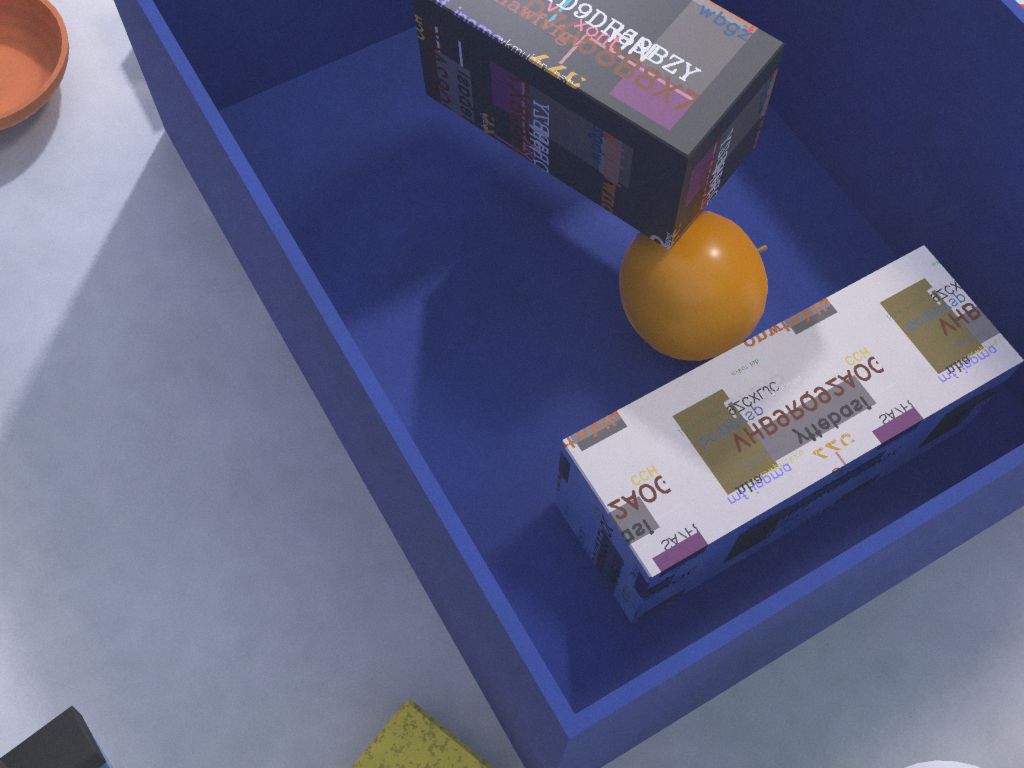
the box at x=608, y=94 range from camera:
18.7 inches
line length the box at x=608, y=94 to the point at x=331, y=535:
9.2 inches
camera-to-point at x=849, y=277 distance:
23.8 inches
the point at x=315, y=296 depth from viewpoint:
15.9 inches
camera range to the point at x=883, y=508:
21.7 inches
